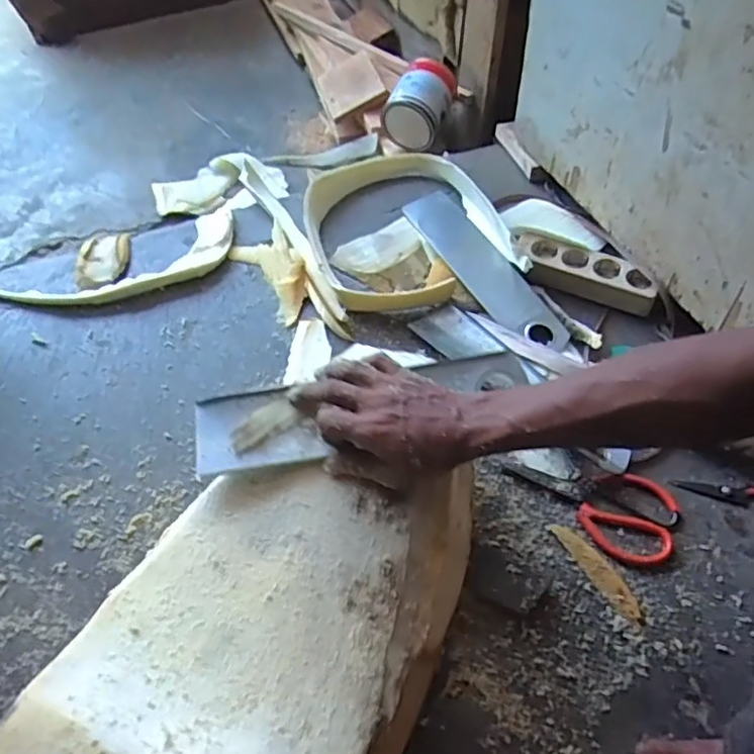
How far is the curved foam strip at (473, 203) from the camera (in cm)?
90.1
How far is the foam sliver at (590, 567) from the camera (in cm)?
62.2
